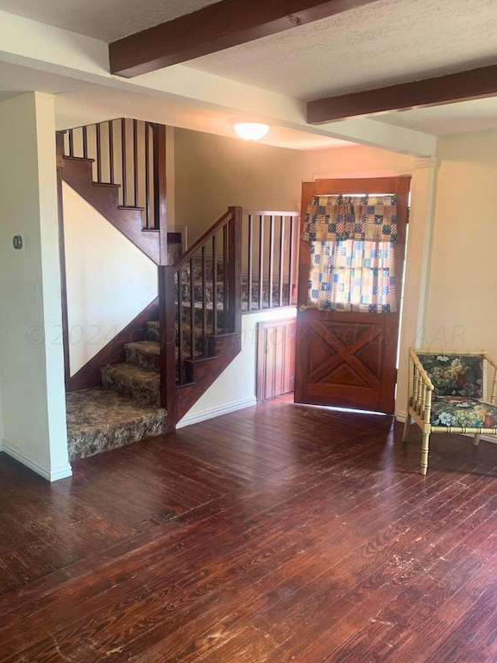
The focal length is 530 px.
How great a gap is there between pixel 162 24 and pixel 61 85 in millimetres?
1029

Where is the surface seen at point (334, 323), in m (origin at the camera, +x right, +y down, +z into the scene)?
(0.80, -0.08, 4.95)

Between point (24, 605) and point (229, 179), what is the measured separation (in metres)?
4.93

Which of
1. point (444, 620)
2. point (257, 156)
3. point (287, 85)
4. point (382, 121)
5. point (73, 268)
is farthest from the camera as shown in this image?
point (257, 156)

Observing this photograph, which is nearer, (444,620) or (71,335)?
(444,620)

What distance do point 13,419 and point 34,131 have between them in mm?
1945

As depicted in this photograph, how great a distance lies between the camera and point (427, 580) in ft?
8.23

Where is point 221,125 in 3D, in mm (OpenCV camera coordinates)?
(-208, -1569, 4052)

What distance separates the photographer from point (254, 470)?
3669mm

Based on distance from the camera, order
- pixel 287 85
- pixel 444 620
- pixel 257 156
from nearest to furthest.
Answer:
pixel 444 620, pixel 287 85, pixel 257 156

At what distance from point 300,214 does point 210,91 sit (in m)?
2.27

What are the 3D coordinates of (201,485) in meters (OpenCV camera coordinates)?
(-0.31, 1.00, 3.43)

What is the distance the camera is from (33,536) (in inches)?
111

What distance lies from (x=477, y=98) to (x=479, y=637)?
8.42 ft

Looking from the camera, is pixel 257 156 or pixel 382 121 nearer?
pixel 382 121

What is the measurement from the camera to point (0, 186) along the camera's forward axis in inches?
136

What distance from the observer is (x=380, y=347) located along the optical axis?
15.7ft

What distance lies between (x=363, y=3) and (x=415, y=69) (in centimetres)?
122

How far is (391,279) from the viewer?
15.3 ft

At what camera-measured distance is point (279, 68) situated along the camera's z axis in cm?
264

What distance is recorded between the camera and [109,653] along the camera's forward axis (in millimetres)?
2020

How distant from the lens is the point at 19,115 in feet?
10.4

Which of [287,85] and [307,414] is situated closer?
[287,85]
